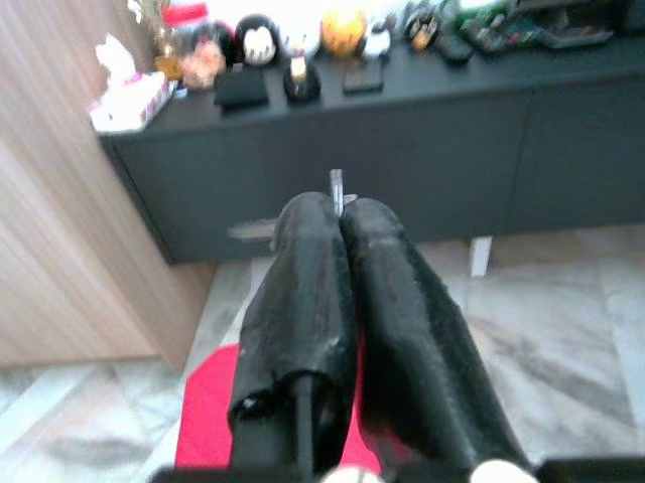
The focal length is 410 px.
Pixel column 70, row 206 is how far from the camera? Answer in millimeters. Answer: Approximately 708 mm
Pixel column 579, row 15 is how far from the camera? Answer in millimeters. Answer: Approximately 855 mm
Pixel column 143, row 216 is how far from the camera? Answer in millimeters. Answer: Approximately 903 mm
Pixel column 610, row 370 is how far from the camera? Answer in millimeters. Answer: Approximately 868 mm
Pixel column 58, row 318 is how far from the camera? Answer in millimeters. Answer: Approximately 882 mm
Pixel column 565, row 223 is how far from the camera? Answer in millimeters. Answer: Approximately 887 mm
